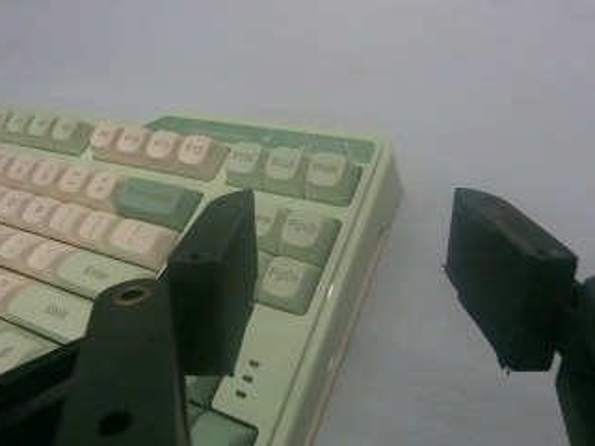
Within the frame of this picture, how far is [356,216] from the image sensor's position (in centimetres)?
15.4

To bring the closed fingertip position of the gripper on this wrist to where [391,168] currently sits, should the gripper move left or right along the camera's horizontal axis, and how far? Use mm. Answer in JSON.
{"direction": "right", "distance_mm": 23}

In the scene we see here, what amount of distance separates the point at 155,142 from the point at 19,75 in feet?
0.853

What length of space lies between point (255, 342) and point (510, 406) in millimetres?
88

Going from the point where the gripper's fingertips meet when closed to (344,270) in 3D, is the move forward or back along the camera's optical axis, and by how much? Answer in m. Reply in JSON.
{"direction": "forward", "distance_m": 0.032}

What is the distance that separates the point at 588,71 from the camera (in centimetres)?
20.7

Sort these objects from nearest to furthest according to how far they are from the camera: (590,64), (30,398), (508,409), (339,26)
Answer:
(30,398) < (508,409) < (590,64) < (339,26)

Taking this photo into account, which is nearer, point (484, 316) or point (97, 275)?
point (484, 316)

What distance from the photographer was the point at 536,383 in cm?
13.2

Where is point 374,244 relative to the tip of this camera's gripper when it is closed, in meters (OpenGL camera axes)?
(0.016, -0.002, -0.056)

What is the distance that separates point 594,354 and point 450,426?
0.086m

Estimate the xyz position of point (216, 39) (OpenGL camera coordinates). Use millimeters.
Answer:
(-63, 145, -323)

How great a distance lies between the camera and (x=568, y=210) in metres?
0.165

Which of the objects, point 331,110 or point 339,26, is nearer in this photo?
point 331,110

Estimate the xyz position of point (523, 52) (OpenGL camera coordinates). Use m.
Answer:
(0.133, 0.100, -0.228)

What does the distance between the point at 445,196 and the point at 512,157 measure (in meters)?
0.039

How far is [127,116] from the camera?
0.286m

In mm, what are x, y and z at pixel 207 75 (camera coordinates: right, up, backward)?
(-64, 106, -295)

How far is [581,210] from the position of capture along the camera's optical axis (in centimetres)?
16.3

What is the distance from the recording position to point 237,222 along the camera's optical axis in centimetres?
9.2

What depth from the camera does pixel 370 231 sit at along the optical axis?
16.0 centimetres

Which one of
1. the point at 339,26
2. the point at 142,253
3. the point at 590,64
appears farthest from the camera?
the point at 339,26

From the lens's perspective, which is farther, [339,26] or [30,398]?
[339,26]

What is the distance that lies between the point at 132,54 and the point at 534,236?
0.351 m

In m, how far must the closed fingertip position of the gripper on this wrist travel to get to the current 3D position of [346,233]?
0.039

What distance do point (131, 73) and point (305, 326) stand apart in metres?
0.274

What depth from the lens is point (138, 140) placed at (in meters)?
0.197
